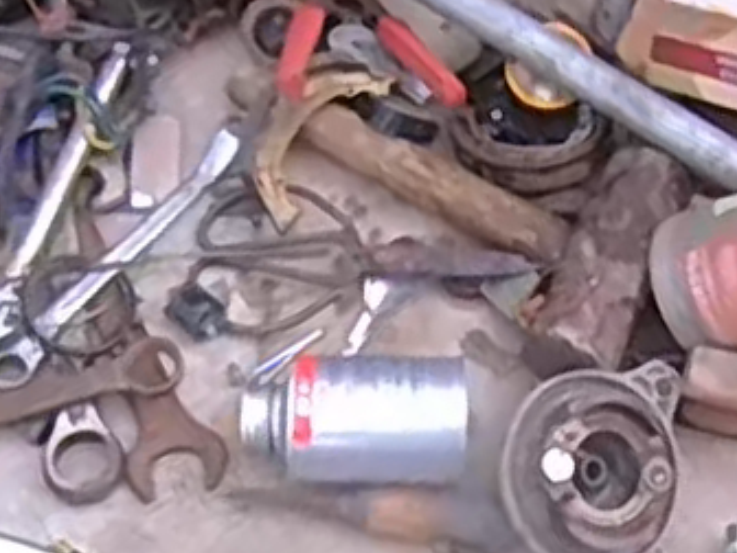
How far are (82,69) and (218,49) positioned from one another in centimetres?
10.0

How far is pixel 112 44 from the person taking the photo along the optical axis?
78.5 cm

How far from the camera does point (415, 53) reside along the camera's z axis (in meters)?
0.785

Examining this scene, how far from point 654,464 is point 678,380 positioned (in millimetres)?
48

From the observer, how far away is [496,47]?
781mm

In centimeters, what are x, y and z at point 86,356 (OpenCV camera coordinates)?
(-15.1, 4.2, 72.6)

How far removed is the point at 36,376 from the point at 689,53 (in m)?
0.401

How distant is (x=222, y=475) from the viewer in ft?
2.360

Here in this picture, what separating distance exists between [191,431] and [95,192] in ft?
0.524

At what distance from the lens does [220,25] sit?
0.835 meters

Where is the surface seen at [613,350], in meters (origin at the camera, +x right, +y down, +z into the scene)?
(0.129, 0.038, 0.707)

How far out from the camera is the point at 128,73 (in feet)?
2.586

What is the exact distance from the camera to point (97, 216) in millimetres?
787

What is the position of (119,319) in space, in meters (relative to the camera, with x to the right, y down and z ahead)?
(-0.139, 0.023, 0.756)

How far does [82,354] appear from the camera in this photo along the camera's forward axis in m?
0.725

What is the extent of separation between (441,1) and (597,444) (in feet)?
0.904

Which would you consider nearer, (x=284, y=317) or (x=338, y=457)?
(x=338, y=457)

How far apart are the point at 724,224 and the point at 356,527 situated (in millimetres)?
247

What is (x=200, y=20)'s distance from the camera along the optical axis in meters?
0.835
